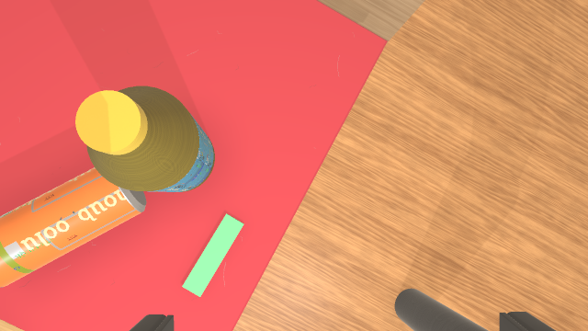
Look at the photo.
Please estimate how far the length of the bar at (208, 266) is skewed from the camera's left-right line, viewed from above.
Approx. 59°.
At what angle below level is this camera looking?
Approx. 83°.
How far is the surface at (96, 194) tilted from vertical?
Approx. 88°.
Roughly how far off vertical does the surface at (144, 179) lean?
Approx. 28°.
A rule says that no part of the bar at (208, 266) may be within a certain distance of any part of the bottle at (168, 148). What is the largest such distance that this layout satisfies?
Approx. 3.7 cm.
